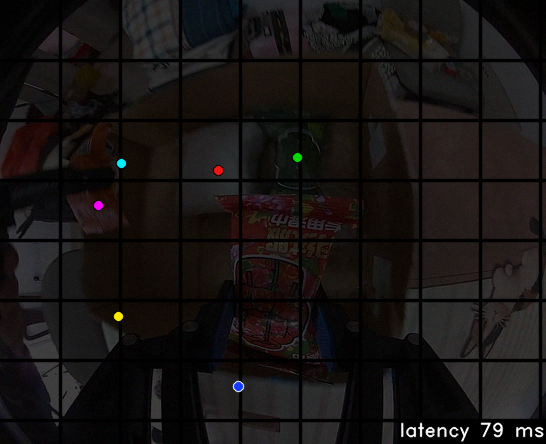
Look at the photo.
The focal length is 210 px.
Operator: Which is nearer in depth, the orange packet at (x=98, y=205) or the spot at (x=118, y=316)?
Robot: orange packet at (x=98, y=205)
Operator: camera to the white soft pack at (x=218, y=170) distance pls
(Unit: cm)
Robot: 19.5
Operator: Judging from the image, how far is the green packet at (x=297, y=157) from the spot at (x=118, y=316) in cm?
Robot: 27.3
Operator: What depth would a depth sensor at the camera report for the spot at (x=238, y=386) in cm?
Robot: 25.4
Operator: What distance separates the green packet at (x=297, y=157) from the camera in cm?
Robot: 17.7
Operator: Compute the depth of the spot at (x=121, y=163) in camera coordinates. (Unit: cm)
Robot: 23.6
